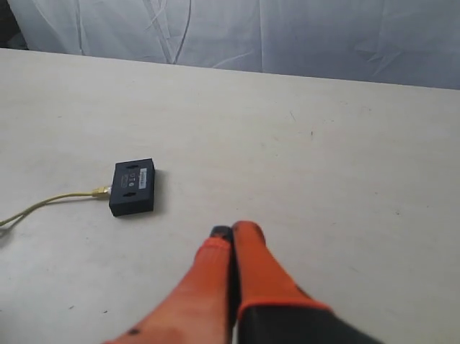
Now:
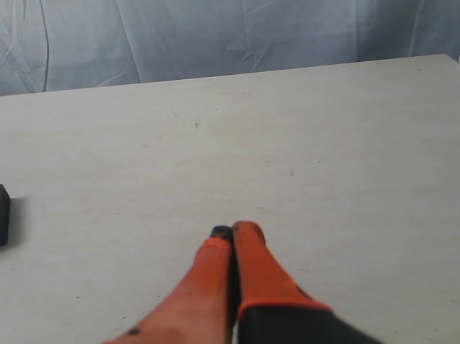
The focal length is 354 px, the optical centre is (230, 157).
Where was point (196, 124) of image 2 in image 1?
[312, 133]
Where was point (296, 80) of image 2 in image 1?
[422, 103]
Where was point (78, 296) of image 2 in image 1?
hidden
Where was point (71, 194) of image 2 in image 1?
[200, 178]
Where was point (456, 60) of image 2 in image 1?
out of view
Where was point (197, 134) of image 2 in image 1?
[311, 144]
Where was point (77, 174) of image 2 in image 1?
[206, 160]
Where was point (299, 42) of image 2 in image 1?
[435, 55]
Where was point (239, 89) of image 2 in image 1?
[359, 101]
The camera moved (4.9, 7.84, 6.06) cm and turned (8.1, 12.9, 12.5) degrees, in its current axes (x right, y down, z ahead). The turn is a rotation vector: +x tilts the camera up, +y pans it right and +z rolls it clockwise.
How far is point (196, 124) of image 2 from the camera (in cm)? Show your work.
In image 1: (312, 133)
Lens distortion: small
With the camera's turn undone = (312, 133) rotated by (-8.1, -12.9, -12.5) degrees = (230, 175)
Shift in y = 175 - 124 = 51 px
Pixels from centre = 175 - 157 = 18 px
Depth = (focal length * move down - pixels from centre * move ahead) / shift = (354 * 7.84 - 18 * 6.06) / 51 = (2775.36 - 109.08) / 51 = 2666.28 / 51 = 52.3 cm
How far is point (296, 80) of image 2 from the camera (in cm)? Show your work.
In image 1: (422, 103)
Lens distortion: small
With the camera's turn undone = (422, 103) rotated by (-8.1, -12.9, -12.5) degrees = (318, 128)
Shift in y = 128 - 80 = 48 px
Pixels from centre = 128 - 157 = -29 px
Depth = (focal length * move down - pixels from centre * move ahead) / shift = (354 * 7.84 - (-29) * 6.06) / 48 = (2775.36 - (-175.74)) / 48 = 2951.1 / 48 = 61.5 cm
